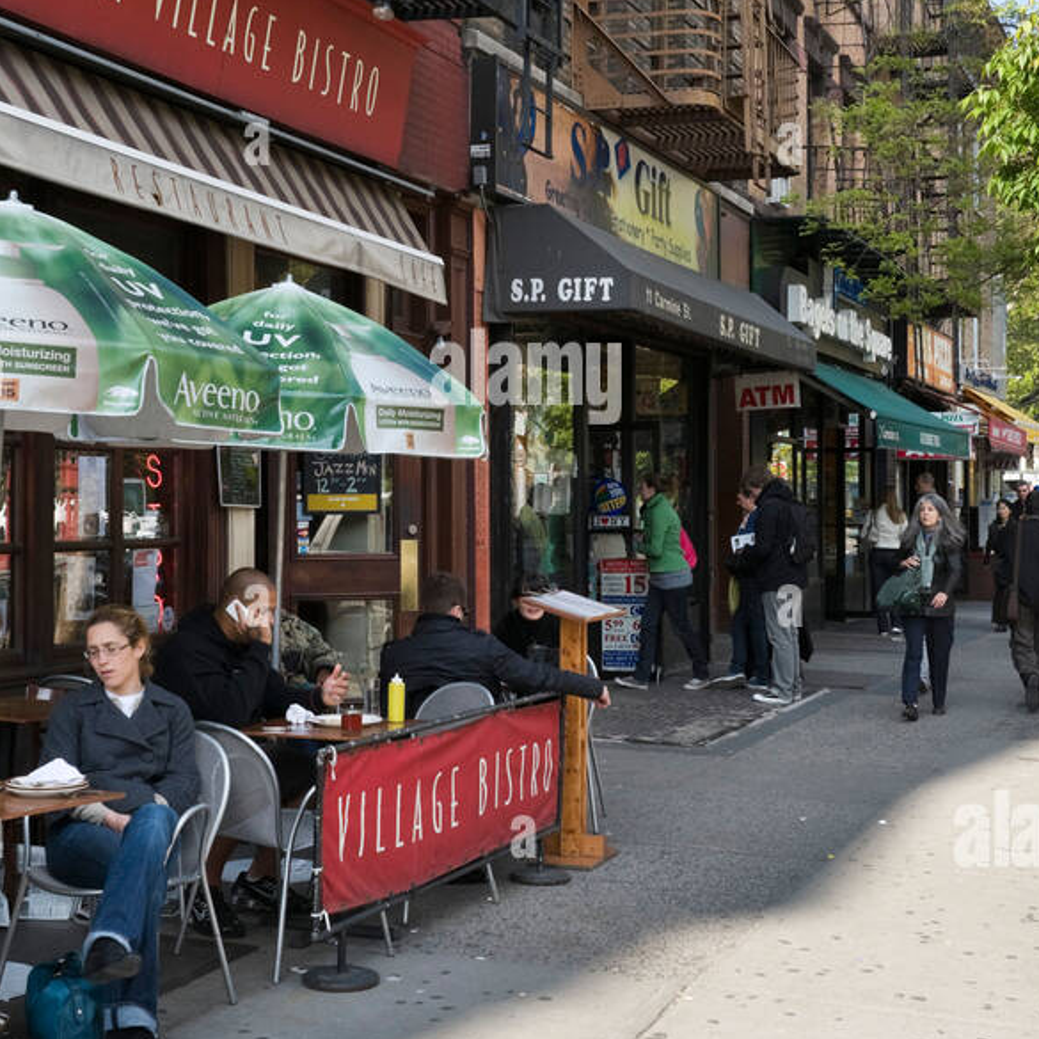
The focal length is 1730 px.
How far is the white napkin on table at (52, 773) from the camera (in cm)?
554.7
